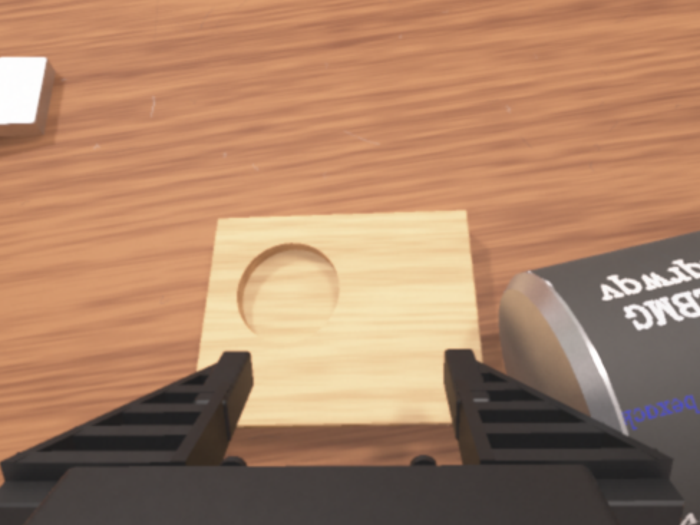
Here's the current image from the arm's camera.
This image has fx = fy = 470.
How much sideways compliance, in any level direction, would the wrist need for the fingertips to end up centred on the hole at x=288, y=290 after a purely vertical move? 4.1 cm
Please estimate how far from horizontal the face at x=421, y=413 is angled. 0°
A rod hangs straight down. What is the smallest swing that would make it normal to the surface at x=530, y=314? 90°
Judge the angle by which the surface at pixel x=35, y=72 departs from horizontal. 12°
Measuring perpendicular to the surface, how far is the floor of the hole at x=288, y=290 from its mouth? 0.8 cm
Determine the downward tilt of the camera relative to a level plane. 69°
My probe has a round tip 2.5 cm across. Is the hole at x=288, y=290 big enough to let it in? yes
